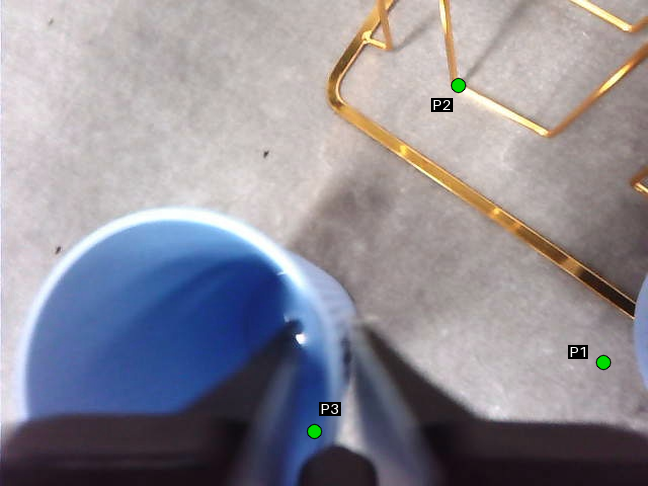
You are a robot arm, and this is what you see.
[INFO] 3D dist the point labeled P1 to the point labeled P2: 128 millimeters
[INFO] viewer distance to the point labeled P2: 197 millimeters
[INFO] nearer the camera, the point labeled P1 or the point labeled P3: the point labeled P3
